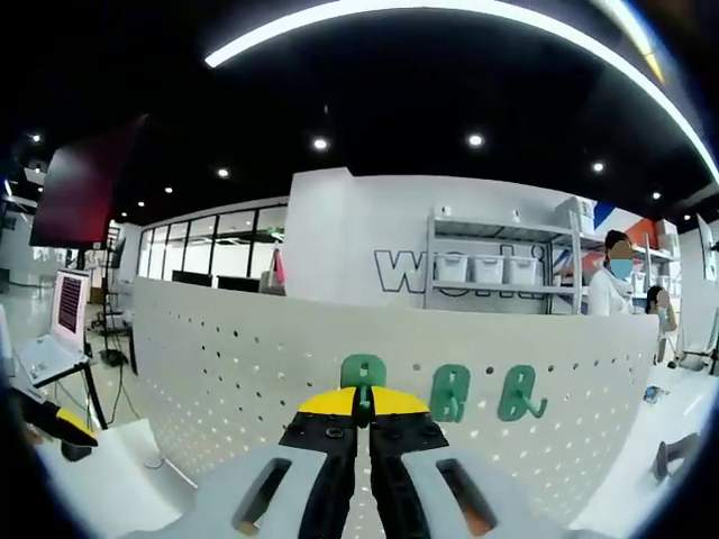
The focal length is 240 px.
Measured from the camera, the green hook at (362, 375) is 0.13m away.
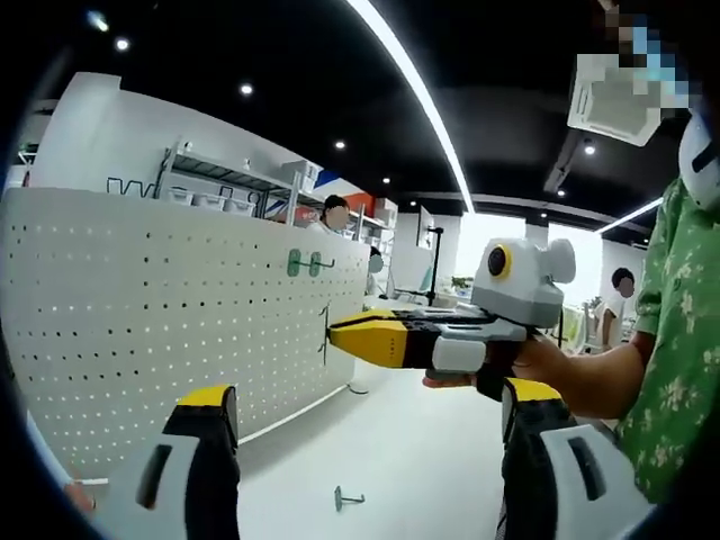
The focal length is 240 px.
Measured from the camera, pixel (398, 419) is 0.46m away.
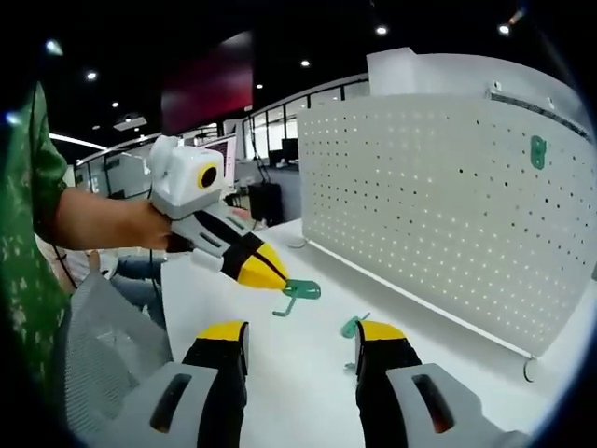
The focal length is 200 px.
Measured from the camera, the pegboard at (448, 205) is 0.24m away.
